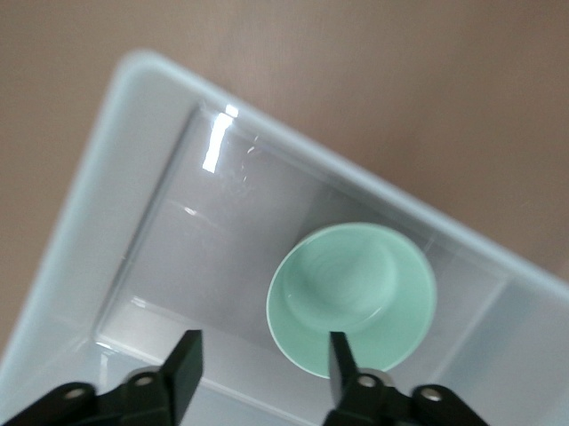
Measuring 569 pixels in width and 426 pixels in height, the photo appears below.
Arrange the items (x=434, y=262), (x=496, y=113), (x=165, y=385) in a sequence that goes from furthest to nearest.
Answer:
(x=434, y=262), (x=496, y=113), (x=165, y=385)

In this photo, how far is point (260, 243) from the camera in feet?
0.879

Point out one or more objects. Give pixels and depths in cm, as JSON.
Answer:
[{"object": "bowl", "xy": [351, 297], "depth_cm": 27.5}]

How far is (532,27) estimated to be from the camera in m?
0.231

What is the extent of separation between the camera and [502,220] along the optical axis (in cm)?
26.5

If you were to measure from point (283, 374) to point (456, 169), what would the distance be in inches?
8.72

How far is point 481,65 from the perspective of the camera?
23.8 cm

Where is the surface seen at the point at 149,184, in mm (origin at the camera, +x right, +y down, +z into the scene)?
(-97, -23, 243)

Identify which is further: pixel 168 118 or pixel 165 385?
pixel 168 118

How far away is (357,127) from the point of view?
0.817 feet

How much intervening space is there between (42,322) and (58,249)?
2.25 inches

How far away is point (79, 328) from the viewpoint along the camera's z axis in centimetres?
26.1

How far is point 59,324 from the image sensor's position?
22.4 centimetres

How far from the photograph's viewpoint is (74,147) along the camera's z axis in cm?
25.0

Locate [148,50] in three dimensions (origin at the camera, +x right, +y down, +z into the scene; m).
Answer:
(-0.095, -0.115, 0.235)

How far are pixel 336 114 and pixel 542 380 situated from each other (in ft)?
0.903

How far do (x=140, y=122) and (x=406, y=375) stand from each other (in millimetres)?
287
